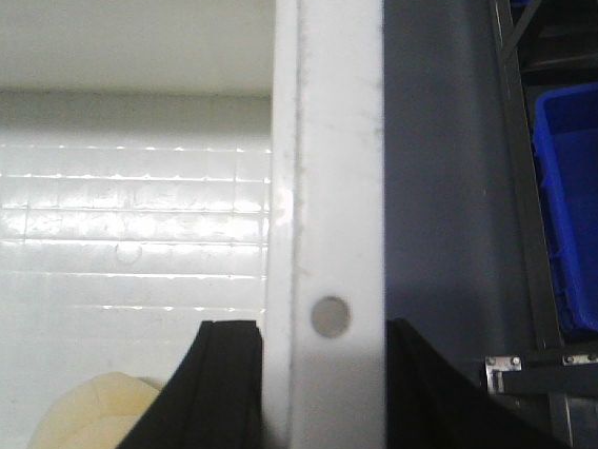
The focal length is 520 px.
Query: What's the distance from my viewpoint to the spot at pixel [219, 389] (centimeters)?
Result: 8.6
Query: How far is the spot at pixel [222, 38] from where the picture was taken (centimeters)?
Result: 25.2
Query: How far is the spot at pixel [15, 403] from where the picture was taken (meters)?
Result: 0.298
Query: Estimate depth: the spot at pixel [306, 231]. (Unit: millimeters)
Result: 85
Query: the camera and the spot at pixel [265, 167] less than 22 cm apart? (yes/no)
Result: no
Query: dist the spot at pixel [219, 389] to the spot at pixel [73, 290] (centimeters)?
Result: 24.4
